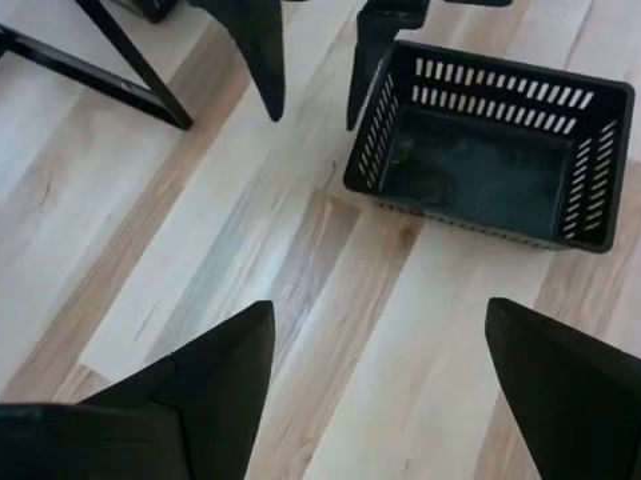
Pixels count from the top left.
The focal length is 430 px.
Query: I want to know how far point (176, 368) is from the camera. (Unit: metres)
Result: From the lens, point (176, 368) is about 0.070 meters away.
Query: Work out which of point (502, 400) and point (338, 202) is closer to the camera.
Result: Between point (338, 202) and point (502, 400), the nearer to the camera turns out to be point (502, 400).
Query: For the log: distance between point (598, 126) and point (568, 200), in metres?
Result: As the crow flies, point (598, 126) to point (568, 200) is 0.052 meters.
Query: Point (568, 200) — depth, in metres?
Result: The range from the camera to point (568, 200) is 0.286 meters.
